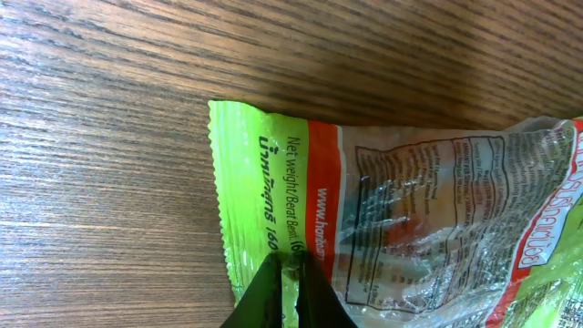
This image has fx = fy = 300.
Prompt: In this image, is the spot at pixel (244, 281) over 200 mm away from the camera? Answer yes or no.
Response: No

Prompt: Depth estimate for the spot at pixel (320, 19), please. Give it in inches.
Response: 3.0 in

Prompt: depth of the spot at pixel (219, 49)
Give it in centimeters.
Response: 7.4 cm

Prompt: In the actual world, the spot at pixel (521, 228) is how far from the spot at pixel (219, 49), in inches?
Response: 4.0 in

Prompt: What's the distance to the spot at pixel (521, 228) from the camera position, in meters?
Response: 0.090 m

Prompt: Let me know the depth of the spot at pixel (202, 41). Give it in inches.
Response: 2.8 in

